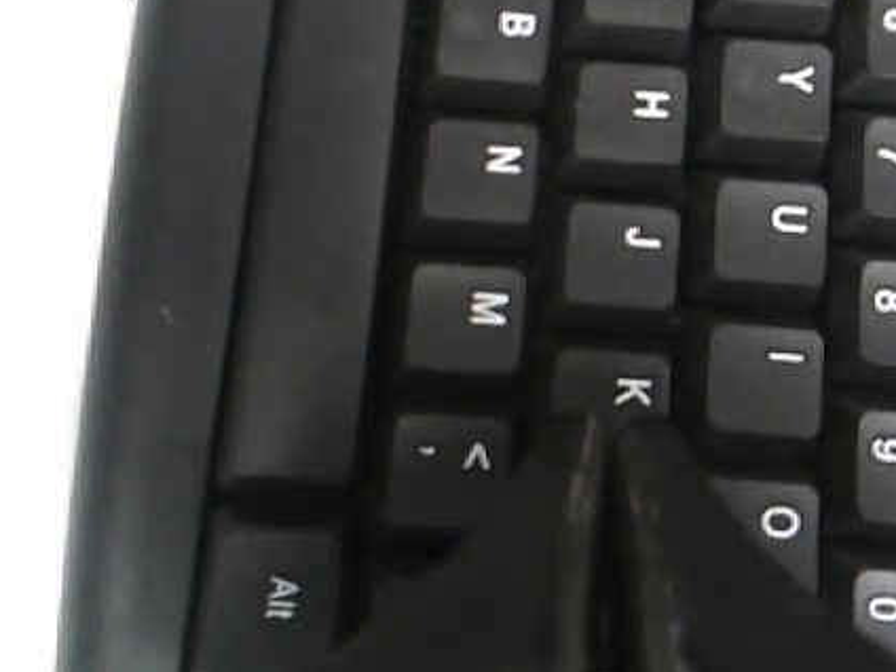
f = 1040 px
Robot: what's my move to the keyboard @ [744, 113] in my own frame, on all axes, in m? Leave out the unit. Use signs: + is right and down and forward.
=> +0.019, -0.042, +0.035
